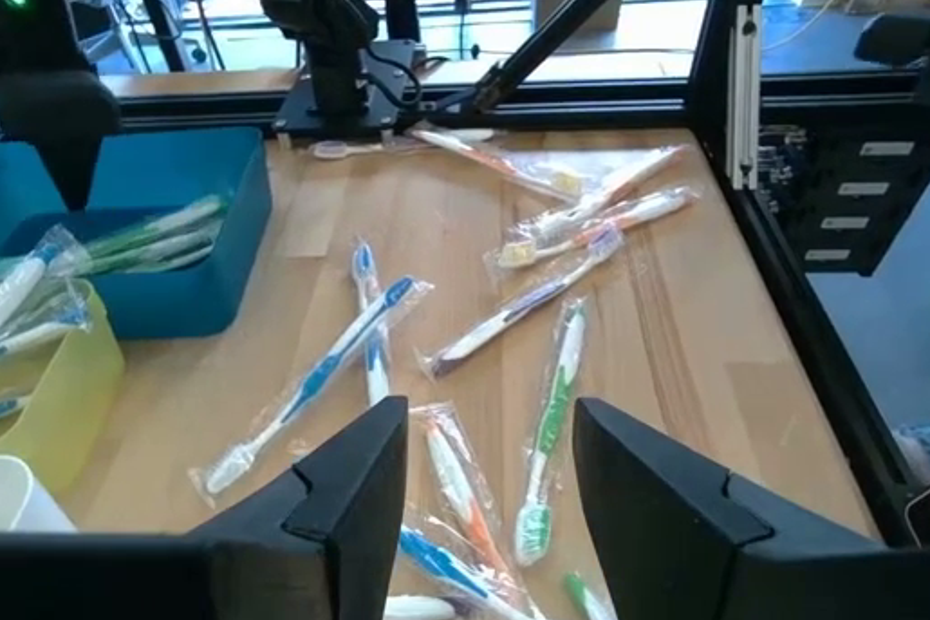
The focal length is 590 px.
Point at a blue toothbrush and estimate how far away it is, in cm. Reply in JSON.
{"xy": [235, 461], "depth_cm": 33.6}
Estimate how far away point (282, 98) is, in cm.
64.0
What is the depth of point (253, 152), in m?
0.46
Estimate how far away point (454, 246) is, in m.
0.47
